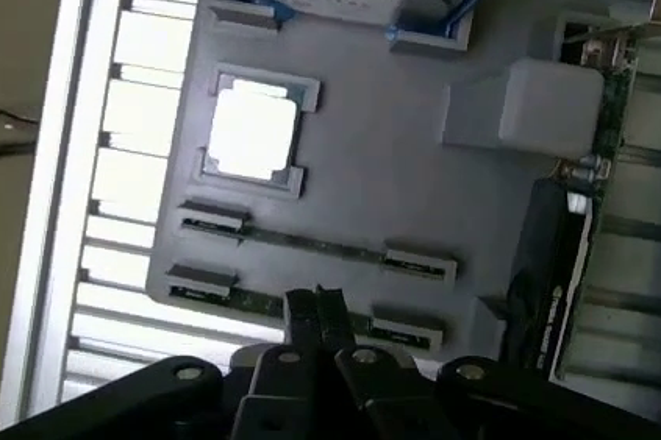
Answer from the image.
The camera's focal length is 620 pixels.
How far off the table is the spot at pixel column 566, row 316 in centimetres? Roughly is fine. 8
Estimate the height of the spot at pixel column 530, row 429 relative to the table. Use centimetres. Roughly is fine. 25
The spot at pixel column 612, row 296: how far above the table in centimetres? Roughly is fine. 0
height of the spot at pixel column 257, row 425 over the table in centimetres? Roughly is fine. 26
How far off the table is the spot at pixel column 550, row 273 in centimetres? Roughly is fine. 8
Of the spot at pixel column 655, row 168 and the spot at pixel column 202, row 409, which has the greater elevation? spot at pixel column 202, row 409
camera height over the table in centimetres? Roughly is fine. 34
